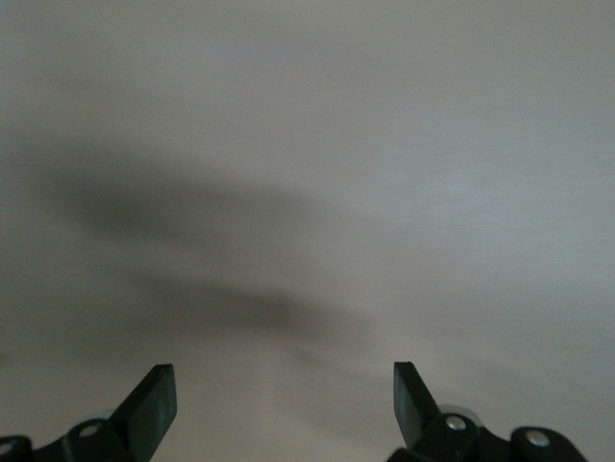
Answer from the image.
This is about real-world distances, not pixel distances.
The Euclidean distance from point [463, 243] to point [265, 33] measures 0.170 meters.
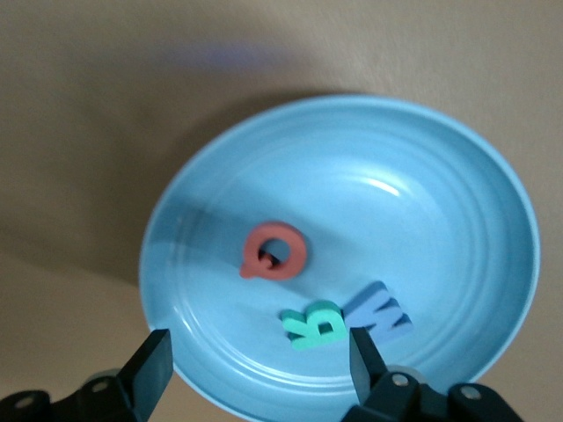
The Euclidean distance from point [233, 225] to point [525, 278] measures 0.147 meters.
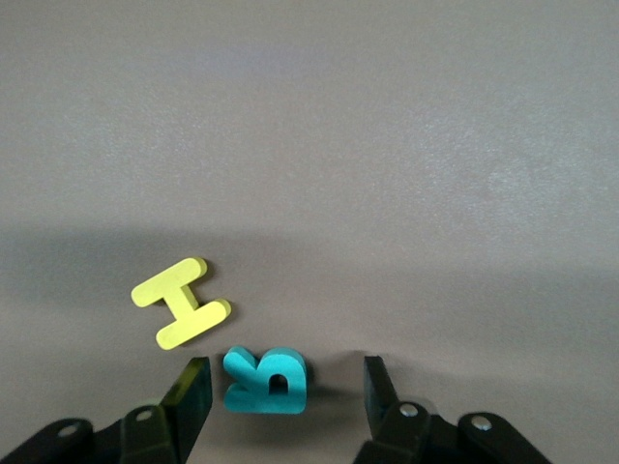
The Euclidean distance from point [537, 440] to point [167, 287] measures 0.168 meters.
